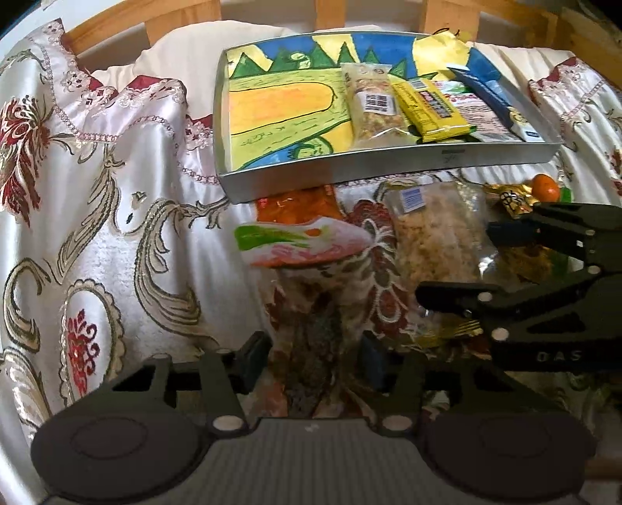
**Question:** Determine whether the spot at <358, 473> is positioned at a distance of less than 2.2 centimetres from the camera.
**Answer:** No

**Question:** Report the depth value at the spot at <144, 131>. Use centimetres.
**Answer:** Around 18.5 centimetres

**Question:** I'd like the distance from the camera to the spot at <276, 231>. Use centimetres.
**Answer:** Around 14.1 centimetres

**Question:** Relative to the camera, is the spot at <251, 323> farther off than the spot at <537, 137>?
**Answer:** No

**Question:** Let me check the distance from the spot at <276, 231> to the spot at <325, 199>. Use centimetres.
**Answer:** Around 8.5 centimetres

